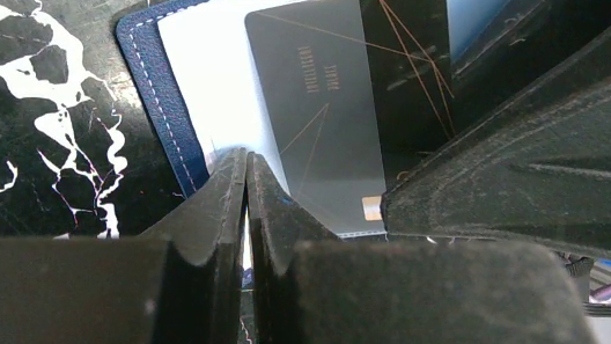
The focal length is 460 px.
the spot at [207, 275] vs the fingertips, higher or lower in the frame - Lower.
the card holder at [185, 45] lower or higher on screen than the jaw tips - Higher.
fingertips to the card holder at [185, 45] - 4.4 centimeters.
